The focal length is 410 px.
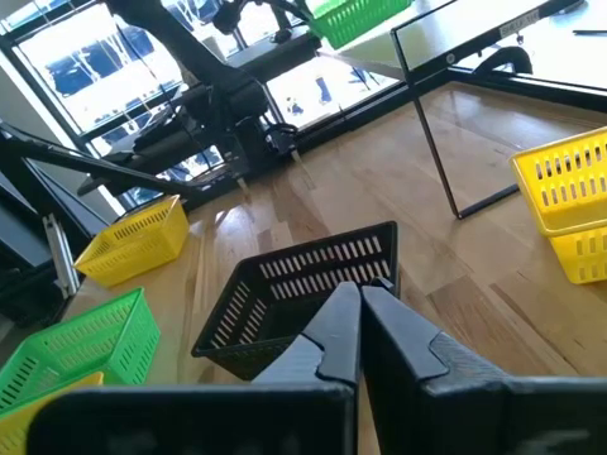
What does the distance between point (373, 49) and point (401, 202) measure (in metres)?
0.175

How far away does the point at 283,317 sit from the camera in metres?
0.371

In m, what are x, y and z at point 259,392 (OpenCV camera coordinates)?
(-0.004, 0.014, 0.034)

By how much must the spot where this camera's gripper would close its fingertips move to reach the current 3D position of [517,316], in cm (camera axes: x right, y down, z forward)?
(12.6, 4.1, 15.5)

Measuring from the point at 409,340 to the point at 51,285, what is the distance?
885mm

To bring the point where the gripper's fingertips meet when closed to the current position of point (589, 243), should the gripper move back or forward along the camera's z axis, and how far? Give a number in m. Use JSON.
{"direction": "forward", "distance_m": 0.135}

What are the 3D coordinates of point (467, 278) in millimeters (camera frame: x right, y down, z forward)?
(128, 40, 313)

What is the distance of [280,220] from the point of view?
0.556 metres

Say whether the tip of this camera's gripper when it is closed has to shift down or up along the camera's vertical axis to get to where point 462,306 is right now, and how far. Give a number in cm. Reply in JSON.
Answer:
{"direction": "down", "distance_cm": 3.9}

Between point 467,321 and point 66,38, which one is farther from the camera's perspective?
point 66,38

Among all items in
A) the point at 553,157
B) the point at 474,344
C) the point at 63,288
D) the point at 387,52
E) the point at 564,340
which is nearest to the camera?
the point at 564,340

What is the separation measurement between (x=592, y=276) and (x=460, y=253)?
0.101m

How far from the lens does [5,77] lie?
2438 millimetres

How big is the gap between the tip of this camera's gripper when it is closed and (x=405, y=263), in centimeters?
26.7

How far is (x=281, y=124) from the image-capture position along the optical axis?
30.01 inches

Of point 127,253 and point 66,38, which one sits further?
point 66,38

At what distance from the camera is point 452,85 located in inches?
28.36

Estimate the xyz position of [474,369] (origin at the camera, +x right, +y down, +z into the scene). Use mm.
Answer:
(26, 21, 60)

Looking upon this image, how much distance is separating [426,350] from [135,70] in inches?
106.92

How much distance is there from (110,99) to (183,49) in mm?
2085

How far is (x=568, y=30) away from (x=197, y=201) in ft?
2.155

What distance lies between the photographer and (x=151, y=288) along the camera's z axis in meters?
0.553

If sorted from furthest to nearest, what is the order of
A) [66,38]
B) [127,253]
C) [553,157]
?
[66,38], [127,253], [553,157]

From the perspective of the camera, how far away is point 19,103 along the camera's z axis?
98.14 inches

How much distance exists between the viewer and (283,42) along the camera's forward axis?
3.599 ft

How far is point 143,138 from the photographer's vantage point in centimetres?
117.8

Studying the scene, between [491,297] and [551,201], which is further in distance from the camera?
[551,201]
